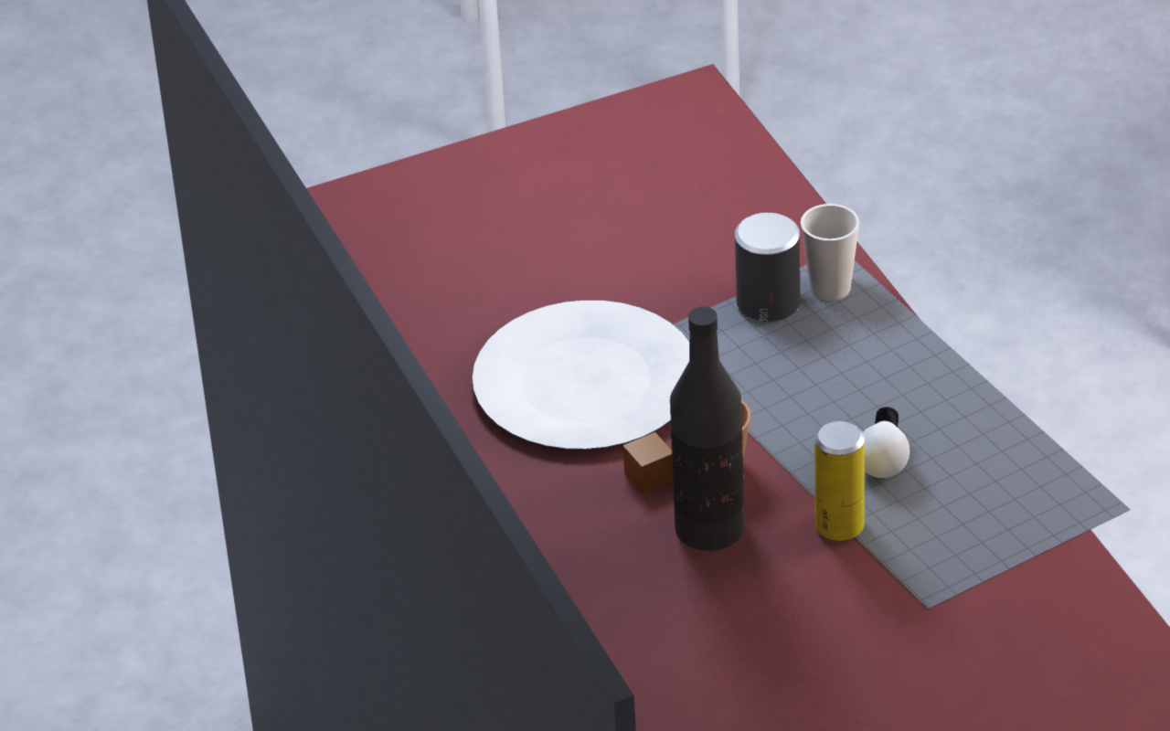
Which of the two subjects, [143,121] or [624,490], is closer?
[624,490]

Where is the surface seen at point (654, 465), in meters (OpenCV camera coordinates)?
(0.076, 0.110, 4.284)

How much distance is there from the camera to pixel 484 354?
4.470 metres

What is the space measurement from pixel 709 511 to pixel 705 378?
0.173 meters

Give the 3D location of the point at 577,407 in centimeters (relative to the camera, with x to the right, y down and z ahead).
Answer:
(-0.9, 4.7, 440.8)

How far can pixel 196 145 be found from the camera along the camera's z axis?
14.696ft

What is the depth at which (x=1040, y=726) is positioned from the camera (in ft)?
13.151

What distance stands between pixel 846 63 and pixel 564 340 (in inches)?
79.98

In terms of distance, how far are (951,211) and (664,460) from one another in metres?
1.923

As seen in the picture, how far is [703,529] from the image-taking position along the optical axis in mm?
4208

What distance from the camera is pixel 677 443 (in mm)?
4148

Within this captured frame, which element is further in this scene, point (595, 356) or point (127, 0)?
point (127, 0)

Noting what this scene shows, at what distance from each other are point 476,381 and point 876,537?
0.512m

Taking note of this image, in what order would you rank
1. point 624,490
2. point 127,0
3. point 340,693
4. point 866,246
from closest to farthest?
point 624,490 → point 340,693 → point 866,246 → point 127,0

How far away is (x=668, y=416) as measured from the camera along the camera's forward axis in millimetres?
4375

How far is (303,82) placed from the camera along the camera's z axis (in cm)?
644.8

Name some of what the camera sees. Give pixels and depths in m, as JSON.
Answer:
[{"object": "cube", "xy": [648, 462], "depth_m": 4.279}, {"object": "plate", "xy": [581, 374], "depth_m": 4.451}]

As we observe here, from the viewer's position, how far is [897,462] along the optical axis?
4268 mm
